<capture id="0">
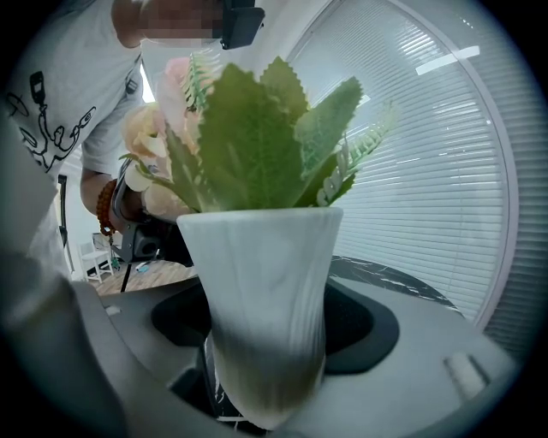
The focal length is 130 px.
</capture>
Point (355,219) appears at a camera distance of 53.6 cm.
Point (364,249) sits 49.7 cm from the camera.
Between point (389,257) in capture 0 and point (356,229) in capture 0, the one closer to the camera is point (389,257) in capture 0.
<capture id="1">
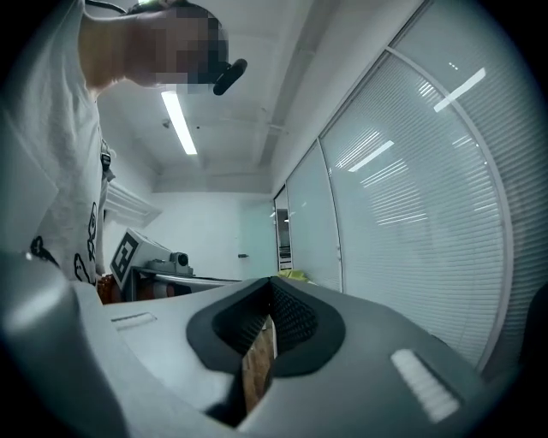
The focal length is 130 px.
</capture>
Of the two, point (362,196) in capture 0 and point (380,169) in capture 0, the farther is point (362,196) in capture 0.
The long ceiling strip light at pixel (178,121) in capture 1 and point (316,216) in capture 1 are 210.7 cm apart.
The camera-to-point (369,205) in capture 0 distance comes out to 46.6 cm.
